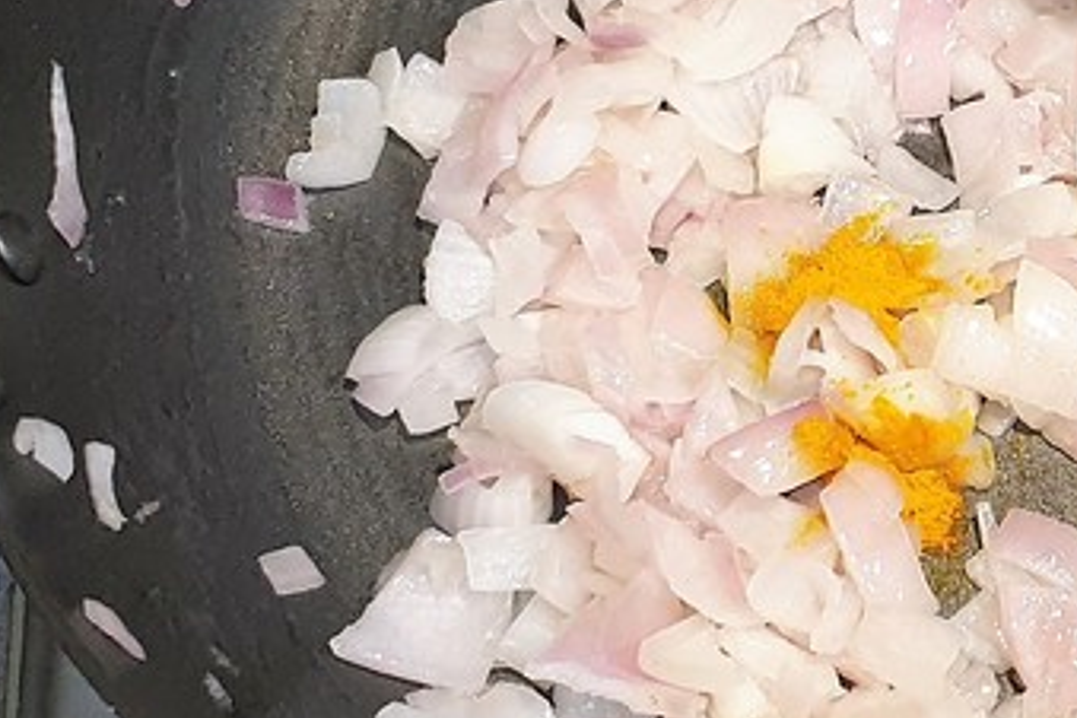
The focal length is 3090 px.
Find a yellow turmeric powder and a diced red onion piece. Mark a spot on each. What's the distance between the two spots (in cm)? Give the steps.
Yellow turmeric powder: at (875, 417), depth ≈ 38.0 cm
Diced red onion piece: at (65, 166), depth ≈ 37.9 cm
Difference across the image ≈ 10.4 cm
Depth difference = 38.0 - 37.9 = 0.1 cm
Straight-line distance = √(difference across the image² + depth difference²) = √(10.4² + 0.1²) = 10.4 cm
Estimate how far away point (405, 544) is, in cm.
38.4
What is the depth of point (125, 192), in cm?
38.7
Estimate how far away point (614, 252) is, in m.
0.396
